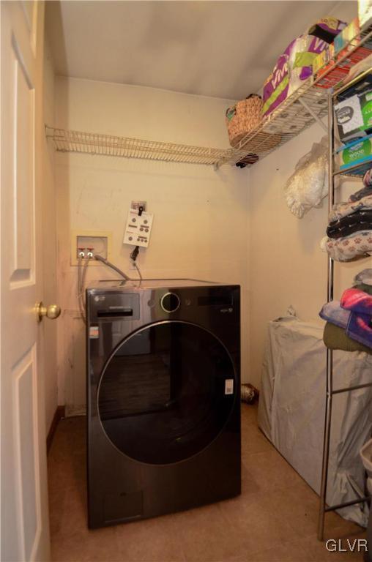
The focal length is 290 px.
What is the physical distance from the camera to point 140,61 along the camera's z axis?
179 cm

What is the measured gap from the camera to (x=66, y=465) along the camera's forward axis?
59.7 inches

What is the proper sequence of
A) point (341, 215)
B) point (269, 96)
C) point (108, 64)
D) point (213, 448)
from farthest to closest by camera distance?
point (108, 64)
point (269, 96)
point (213, 448)
point (341, 215)

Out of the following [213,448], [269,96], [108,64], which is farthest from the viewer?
[108,64]

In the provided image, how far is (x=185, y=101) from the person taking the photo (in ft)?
6.97

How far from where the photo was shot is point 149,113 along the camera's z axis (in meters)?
2.05

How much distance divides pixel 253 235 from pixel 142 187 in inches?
36.4

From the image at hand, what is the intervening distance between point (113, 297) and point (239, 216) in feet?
4.93

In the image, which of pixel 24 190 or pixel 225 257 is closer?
pixel 24 190

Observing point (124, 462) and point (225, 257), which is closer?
point (124, 462)

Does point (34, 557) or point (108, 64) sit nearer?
point (34, 557)

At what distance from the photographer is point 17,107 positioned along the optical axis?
670 millimetres

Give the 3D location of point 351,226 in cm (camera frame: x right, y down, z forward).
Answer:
(54, -18, 93)

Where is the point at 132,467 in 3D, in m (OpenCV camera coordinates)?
(-0.21, 0.75, 1.14)

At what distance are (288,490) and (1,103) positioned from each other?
1.78m

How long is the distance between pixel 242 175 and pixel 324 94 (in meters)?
1.02

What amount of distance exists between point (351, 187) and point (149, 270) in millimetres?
1345

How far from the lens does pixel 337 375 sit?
4.13 ft

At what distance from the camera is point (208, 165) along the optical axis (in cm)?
219

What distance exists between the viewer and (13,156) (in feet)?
2.12

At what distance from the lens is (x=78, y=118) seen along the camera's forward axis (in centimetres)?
194

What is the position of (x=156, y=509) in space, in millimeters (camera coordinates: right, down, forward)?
(-123, 951, 1187)

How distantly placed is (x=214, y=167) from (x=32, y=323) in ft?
6.03
